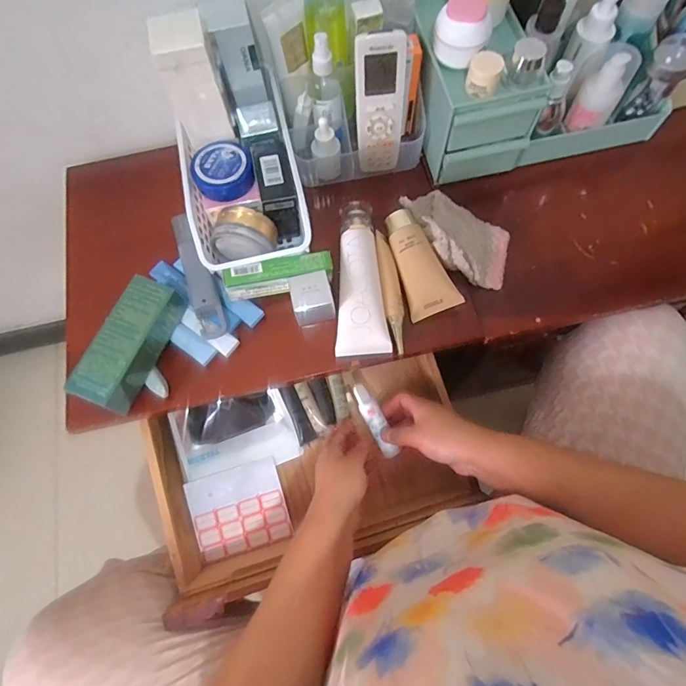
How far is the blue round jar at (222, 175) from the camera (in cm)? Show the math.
Edge pixels: (190, 171), (254, 171)
True size ≈ 7.1 cm
Size in pixels = 254 − 190 = 64 px
Focal length ≈ 440 px
Depth = focal length × true size / size in pixels = 440 × 7.1 / 64 = 48.8 cm
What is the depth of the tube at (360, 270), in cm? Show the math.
Edge pixels: (364, 202), (363, 355)
True size ≈ 17.3 cm
Size in pixels = √((364 − 363)² + (355 − 202)²) = 153 px
Depth = focal length × true size / size in pixels = 440 × 17.3 / 153 = 49.8 cm
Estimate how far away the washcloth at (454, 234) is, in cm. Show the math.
Edge pixels: (398, 201), (505, 266)
True size ≈ 14.5 cm
Size in pixels = √((505 − 398)² + (266 − 201)²) = 125 px
Depth = focal length × true size / size in pixels = 440 × 14.5 / 125 = 51.0 cm
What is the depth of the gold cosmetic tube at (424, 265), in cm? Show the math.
Edge pixels: (395, 210), (438, 312)
True size ≈ 12.7 cm
Size in pixels = √((438 − 395)² + (312 − 210)²) = 111 px
Depth = focal length × true size / size in pixels = 440 × 12.7 / 111 = 50.3 cm
